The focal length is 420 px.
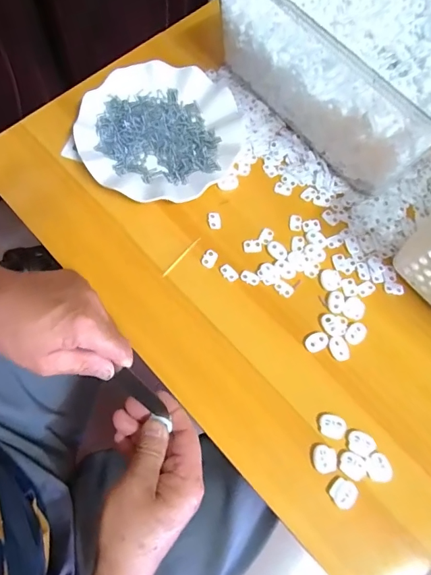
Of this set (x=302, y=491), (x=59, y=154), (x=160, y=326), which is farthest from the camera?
(x=59, y=154)

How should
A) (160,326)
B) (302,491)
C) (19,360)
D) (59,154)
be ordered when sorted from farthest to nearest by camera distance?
(59,154)
(160,326)
(302,491)
(19,360)

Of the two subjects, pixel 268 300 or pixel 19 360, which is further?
pixel 268 300

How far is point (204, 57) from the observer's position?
569 millimetres

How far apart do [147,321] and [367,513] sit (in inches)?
9.94

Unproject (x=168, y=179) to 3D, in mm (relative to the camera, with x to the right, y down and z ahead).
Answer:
(-53, -119, 456)

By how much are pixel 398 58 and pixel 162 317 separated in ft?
1.337

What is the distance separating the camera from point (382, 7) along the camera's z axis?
1.684 ft

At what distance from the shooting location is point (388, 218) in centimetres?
46.9

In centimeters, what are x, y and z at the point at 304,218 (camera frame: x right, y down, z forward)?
(9.3, -7.4, 46.3)

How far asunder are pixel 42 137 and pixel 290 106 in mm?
283

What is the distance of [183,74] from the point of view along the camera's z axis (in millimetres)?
493

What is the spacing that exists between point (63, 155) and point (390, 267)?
0.374 m

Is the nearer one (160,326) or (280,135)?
(160,326)

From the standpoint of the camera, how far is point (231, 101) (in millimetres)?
483

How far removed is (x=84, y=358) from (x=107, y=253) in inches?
5.42

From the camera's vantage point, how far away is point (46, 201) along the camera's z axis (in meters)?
0.438

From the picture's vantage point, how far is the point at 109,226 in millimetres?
438

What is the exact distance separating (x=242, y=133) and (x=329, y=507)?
1.269ft

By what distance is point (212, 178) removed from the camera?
445 millimetres

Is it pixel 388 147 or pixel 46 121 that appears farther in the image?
pixel 46 121

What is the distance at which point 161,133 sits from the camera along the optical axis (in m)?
0.470

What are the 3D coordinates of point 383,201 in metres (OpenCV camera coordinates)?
(0.178, -0.093, 0.473)
